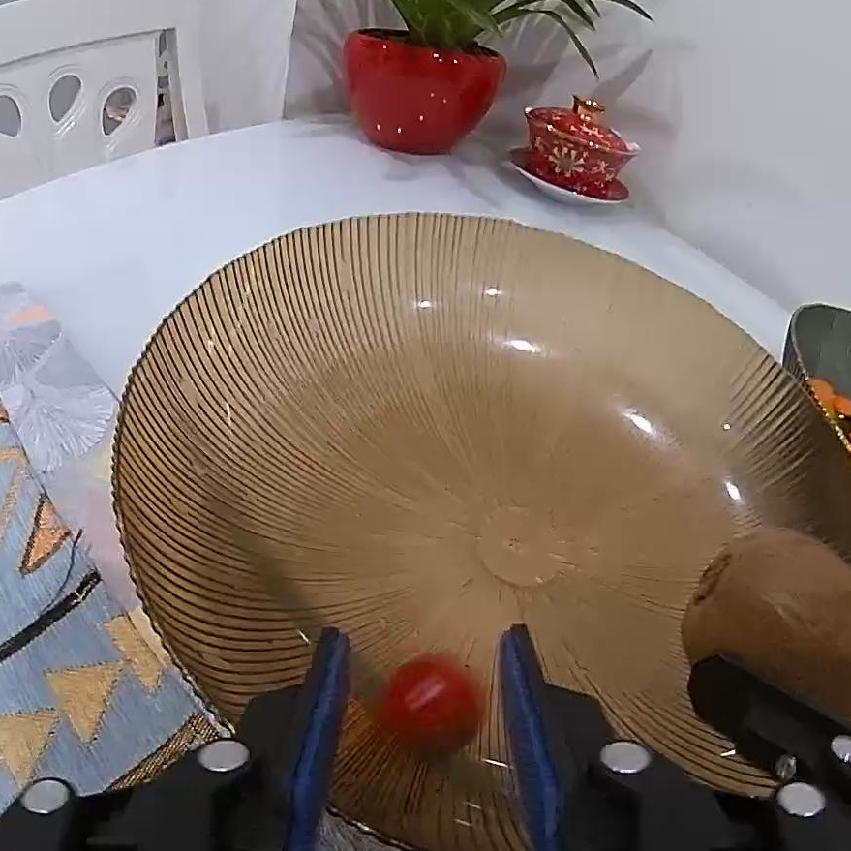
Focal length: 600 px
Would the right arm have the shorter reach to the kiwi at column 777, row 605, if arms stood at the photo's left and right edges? Yes.
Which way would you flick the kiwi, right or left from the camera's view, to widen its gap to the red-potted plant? Right.
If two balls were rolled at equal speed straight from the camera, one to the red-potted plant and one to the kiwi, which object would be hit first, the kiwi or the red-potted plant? The kiwi.
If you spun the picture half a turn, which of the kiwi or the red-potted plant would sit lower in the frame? The red-potted plant.
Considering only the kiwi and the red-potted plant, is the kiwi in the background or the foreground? The foreground.
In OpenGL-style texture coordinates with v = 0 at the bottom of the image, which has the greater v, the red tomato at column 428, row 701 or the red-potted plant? The red-potted plant.
